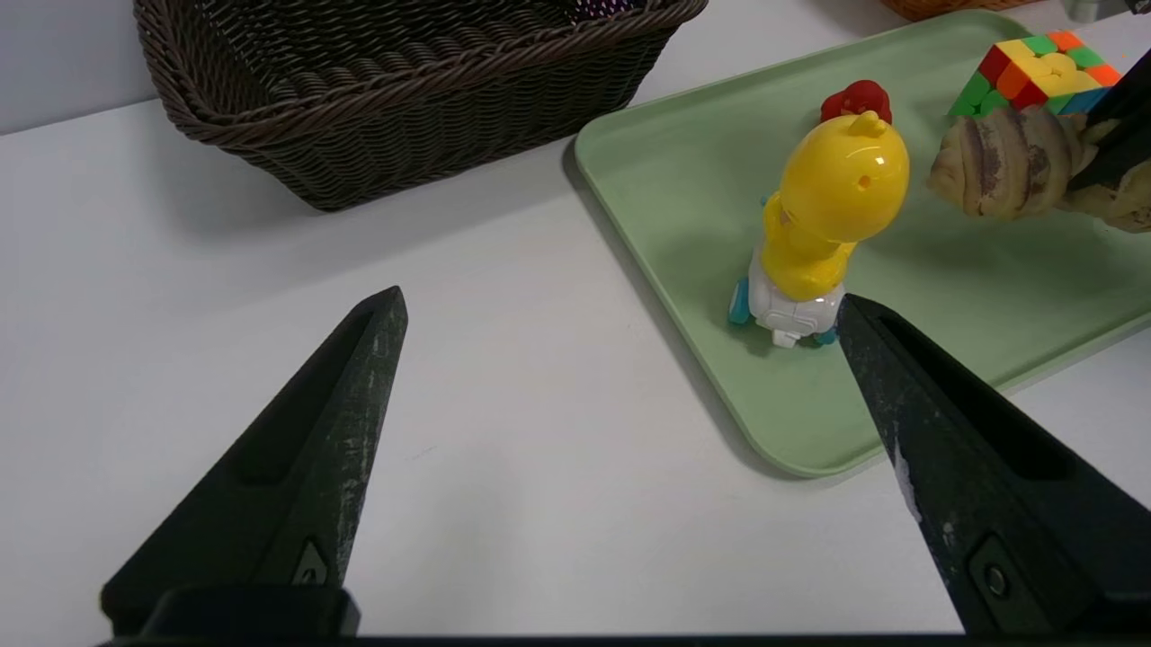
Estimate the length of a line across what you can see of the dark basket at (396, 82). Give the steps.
True span ≈ 26.2 cm
Edges: (164, 106), (623, 106)
Span in pixels = 623 - 164 = 459 px
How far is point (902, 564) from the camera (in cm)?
25.9
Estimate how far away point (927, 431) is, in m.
0.091
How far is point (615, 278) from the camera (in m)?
0.339
